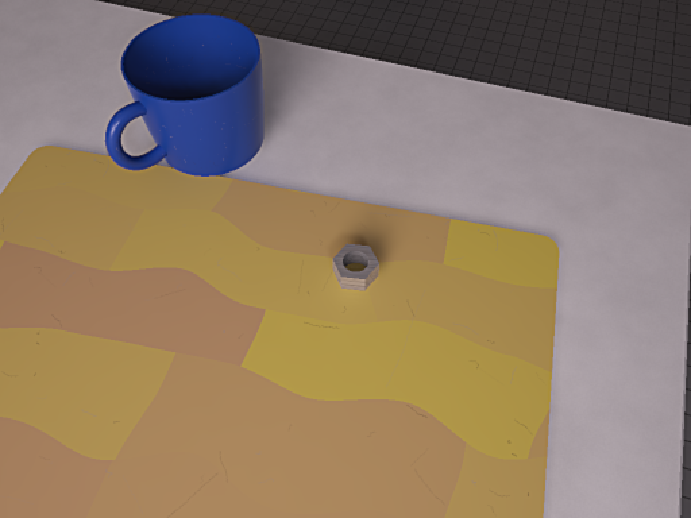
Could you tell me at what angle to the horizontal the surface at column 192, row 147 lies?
84 degrees
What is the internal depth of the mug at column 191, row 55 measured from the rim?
2.7 inches
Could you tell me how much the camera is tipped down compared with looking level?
55 degrees
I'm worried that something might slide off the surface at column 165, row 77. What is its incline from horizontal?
85 degrees
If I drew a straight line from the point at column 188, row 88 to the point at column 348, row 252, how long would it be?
7.7 inches
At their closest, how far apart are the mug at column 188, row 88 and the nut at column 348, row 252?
4.3 inches
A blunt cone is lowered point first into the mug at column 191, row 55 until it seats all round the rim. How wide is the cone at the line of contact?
3.5 inches
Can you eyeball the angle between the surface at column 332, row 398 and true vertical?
90 degrees
